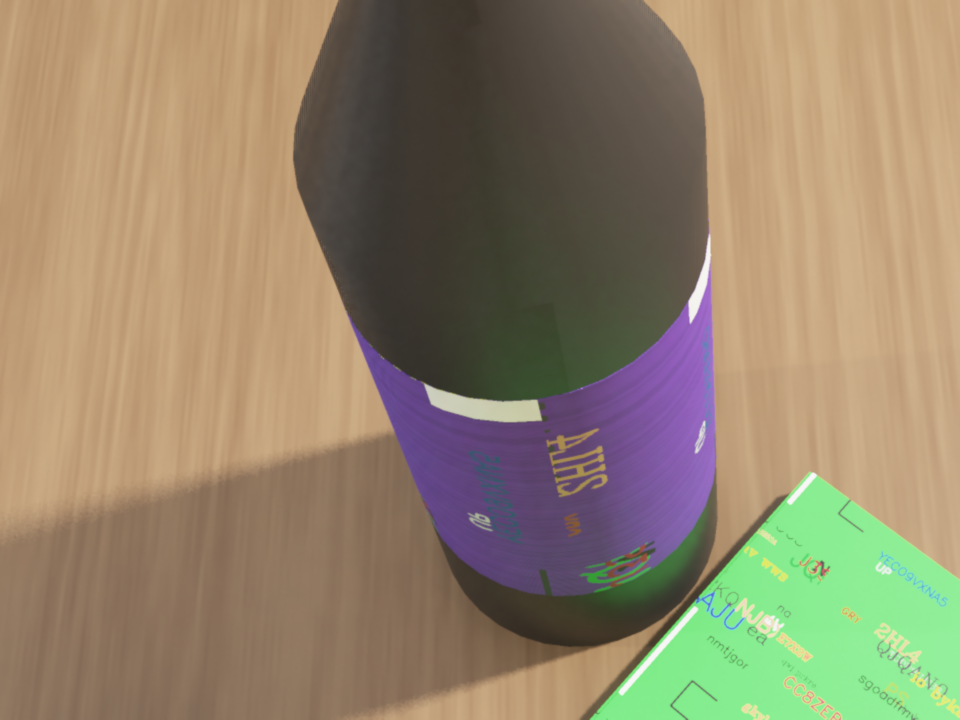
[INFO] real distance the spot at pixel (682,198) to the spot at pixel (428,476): 11 centimeters
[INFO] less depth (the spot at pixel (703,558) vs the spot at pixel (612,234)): The spot at pixel (612,234)
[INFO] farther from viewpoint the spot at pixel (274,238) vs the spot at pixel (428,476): The spot at pixel (274,238)
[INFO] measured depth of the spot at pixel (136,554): 51 centimeters
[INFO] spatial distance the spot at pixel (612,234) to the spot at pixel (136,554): 24 centimeters
